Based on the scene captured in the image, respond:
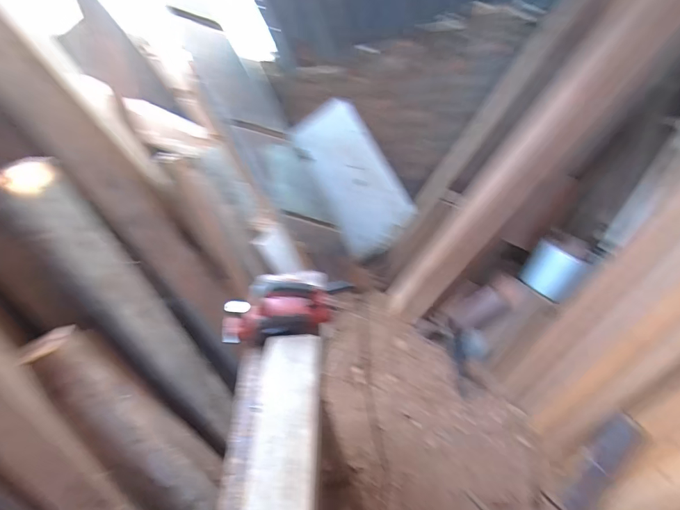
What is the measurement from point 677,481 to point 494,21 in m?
1.460

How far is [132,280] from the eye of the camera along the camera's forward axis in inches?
39.35

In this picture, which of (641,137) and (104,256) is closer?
(104,256)

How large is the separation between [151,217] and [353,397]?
0.981m

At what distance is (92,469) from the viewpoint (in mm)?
754

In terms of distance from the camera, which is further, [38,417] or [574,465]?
[574,465]

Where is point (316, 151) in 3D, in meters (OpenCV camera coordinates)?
(-0.098, -0.420, 1.657)

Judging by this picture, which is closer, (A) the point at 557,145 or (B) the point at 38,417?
(B) the point at 38,417

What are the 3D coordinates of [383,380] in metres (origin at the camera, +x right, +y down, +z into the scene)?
(0.171, 0.494, 1.603)

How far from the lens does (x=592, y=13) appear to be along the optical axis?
1.159 metres

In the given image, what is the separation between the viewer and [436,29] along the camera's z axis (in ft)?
4.706

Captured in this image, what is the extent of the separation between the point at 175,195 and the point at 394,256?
0.926 meters

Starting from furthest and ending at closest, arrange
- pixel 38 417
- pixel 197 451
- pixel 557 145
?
pixel 557 145 > pixel 197 451 > pixel 38 417

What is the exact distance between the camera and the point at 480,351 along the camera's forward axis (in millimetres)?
1534

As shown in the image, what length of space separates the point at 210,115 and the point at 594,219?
4.769 feet

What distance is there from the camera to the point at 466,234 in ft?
5.054

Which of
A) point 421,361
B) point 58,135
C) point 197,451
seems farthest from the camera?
point 421,361

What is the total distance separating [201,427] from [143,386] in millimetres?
205

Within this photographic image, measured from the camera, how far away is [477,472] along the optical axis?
1.334m

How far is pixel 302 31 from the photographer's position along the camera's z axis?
1.375 metres

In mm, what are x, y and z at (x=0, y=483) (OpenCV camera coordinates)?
(-567, 381, 679)

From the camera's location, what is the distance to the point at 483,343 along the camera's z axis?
1532 millimetres

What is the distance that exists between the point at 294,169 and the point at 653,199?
1.245 metres
